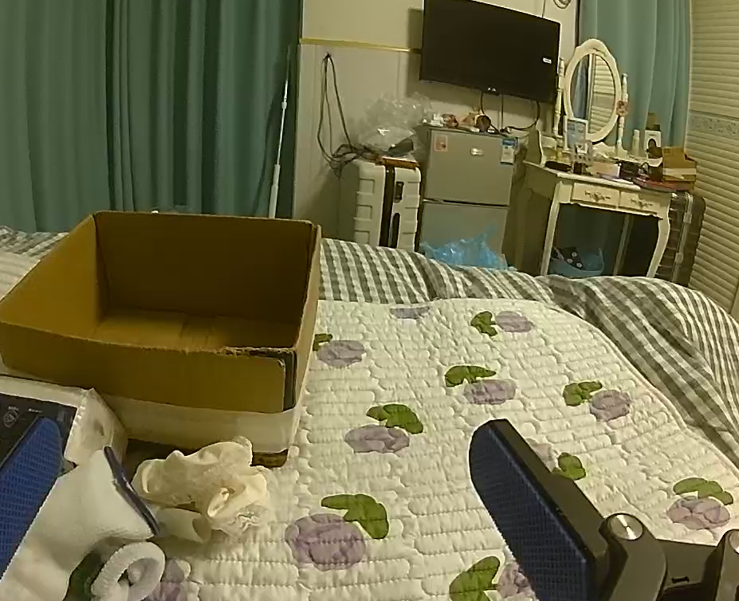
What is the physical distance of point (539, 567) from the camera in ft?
0.259

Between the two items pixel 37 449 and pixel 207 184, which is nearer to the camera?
pixel 37 449

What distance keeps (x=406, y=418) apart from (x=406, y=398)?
0.080 ft

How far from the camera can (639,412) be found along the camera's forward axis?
0.381 metres

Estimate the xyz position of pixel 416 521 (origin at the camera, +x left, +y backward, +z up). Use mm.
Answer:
(-34, -287, -137)

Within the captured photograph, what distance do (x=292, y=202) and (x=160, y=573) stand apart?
2139 millimetres

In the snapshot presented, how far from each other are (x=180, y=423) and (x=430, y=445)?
0.591 feet

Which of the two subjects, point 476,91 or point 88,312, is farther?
point 476,91

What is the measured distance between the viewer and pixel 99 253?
0.415m

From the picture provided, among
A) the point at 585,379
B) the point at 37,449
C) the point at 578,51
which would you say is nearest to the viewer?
the point at 37,449

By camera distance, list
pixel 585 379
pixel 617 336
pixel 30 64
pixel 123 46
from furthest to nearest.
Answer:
pixel 123 46 → pixel 30 64 → pixel 617 336 → pixel 585 379

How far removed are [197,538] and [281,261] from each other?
0.258 m

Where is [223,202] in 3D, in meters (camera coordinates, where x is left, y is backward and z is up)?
(0.681, -2.220, 0.462)

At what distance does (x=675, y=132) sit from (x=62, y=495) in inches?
117.99

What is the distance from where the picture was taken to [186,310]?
457 millimetres

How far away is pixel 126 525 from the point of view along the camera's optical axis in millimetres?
202

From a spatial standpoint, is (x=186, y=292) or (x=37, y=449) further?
(x=186, y=292)

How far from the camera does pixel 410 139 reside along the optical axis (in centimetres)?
189.9

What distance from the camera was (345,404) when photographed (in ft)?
1.297

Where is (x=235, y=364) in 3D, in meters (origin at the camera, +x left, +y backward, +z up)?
(0.075, -0.272, -0.037)

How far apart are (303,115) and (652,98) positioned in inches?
73.99

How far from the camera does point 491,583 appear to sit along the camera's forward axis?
0.808 ft

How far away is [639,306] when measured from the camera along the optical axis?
19.70 inches
